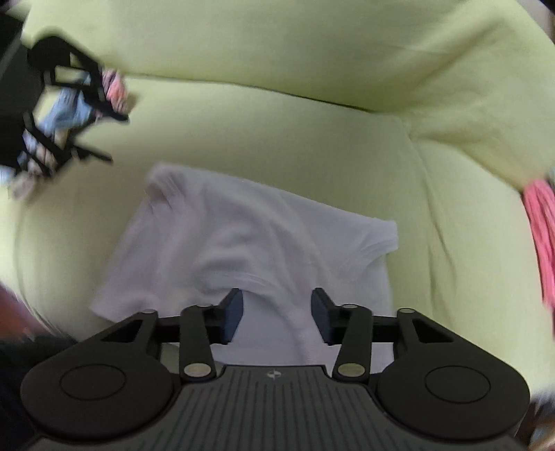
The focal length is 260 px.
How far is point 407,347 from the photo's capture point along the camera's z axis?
0.062 m

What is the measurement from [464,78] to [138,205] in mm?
649

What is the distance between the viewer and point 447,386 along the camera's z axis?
0.140ft

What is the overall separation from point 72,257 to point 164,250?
0.436 feet

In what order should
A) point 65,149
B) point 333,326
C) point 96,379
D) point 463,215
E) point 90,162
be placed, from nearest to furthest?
point 96,379 < point 333,326 < point 65,149 < point 90,162 < point 463,215

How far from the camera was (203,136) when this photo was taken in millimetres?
386

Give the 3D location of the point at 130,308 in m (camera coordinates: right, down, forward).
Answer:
(-0.151, 0.077, 0.234)

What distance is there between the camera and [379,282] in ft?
0.938

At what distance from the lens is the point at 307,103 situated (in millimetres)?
499

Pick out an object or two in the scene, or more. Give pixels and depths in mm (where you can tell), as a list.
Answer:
- pink garment (541, 236)
- pale green sofa seat (312, 149): 407 mm
- white folded garment (242, 243): 286 mm

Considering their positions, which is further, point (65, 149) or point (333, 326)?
point (65, 149)

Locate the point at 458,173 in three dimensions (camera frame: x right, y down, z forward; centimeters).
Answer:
(40.1, -13.4, 45.0)

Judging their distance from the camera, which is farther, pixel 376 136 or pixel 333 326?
pixel 376 136

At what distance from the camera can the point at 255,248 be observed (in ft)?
0.928

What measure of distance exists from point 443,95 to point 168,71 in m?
0.640

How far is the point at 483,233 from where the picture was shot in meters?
0.372

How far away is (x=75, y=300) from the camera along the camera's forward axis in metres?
0.228

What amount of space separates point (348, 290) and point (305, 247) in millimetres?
70
